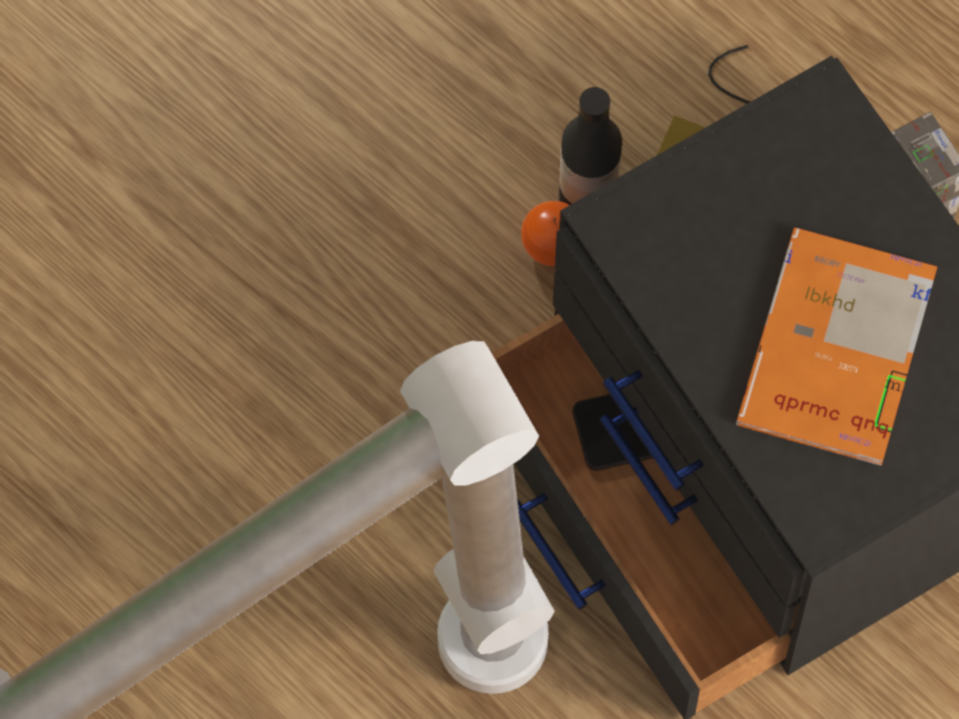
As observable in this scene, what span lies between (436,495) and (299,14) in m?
0.549

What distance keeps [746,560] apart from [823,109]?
0.434 m

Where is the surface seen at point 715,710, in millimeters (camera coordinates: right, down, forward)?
(229, 341, 3918)

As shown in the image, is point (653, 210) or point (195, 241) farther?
point (195, 241)

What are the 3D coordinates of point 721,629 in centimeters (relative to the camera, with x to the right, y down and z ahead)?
(23.6, 26.3, 393.6)

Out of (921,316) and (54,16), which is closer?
(921,316)

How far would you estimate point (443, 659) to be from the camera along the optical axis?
3919 millimetres

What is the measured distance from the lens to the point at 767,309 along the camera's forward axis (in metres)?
3.747

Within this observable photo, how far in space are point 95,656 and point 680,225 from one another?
2.495 feet

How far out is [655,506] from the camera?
398.2 centimetres

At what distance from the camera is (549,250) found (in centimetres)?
404.1

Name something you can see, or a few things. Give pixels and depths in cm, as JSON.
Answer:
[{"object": "bottle", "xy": [589, 148], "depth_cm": 395.5}]

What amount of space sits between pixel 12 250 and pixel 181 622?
85.4 centimetres

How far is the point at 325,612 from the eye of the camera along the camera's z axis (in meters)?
3.953

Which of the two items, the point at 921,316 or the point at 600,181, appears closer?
the point at 921,316

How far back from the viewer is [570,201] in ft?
13.345

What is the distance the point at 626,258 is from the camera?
148.25 inches

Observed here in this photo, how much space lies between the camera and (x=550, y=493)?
3915mm
